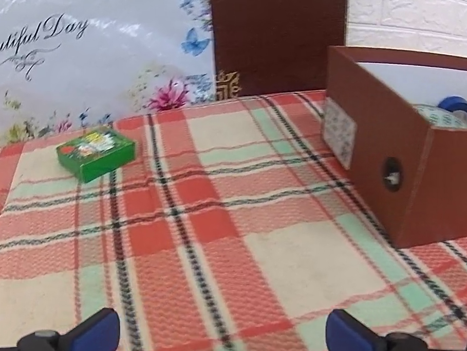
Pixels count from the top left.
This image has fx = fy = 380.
Query: Measured against the green box at 96,152, does the brown shoebox sit left or right in the frame?
Result: right
Query: in terms of distance from the camera, is the green box at 96,152 farther or closer than the brown shoebox?
Result: farther
Query: Hey, can you tell me if the green box at 96,152 is wider than 0.1 m?
Result: no
